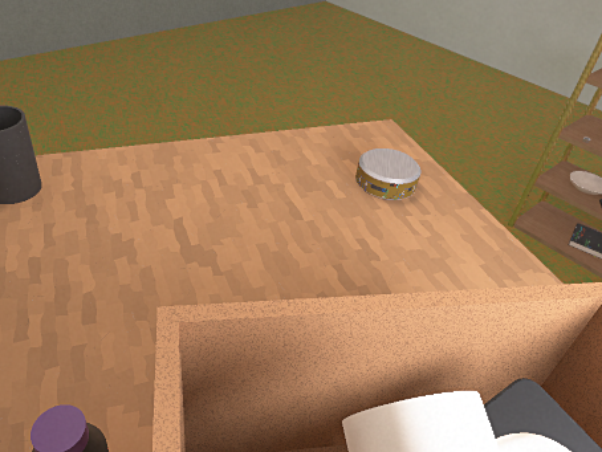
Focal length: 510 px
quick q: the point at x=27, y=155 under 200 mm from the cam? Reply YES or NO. NO.
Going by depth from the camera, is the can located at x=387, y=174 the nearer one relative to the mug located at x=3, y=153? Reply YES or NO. NO.
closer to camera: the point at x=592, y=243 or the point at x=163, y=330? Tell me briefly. The point at x=163, y=330 is nearer the lens.
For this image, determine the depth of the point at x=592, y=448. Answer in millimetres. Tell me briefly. Estimated at 297 mm.
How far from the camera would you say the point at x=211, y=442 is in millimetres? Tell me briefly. Approximately 377 mm.
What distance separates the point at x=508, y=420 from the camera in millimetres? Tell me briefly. Looks like 306 mm.
